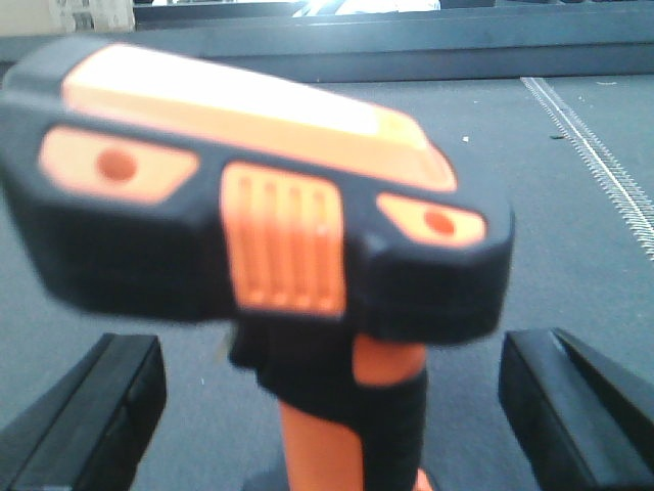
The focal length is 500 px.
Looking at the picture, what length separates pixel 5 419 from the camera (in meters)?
0.26

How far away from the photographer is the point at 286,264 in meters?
0.09

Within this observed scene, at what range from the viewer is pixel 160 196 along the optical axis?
83mm

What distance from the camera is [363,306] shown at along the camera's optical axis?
0.10 metres

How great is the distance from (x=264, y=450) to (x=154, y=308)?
163mm

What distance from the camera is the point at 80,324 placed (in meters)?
0.31

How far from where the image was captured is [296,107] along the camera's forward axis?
0.10 meters

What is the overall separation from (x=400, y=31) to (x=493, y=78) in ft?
0.46

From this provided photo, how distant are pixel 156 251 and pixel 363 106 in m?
0.06

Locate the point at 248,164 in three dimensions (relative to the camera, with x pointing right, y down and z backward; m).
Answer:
(-0.014, -0.012, -0.092)

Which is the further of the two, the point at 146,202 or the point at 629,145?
the point at 629,145

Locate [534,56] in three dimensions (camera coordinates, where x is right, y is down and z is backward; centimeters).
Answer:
(27.0, -22.4, -66.6)

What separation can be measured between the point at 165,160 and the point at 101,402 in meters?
0.04

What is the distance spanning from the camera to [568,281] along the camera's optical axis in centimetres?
32.1

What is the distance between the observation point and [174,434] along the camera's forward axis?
0.24 meters

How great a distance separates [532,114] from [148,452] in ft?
1.68

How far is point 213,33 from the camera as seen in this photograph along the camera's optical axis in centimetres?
71.7

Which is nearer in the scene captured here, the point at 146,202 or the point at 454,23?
the point at 146,202

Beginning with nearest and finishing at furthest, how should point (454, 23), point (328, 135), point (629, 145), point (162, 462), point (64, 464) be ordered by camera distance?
point (64, 464), point (328, 135), point (162, 462), point (629, 145), point (454, 23)

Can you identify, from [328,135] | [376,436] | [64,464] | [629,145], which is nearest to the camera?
[64,464]

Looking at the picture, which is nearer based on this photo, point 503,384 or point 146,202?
point 146,202

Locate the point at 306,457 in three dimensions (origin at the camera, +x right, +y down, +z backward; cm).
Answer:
(-0.6, 6.5, -14.5)

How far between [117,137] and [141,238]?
18 millimetres
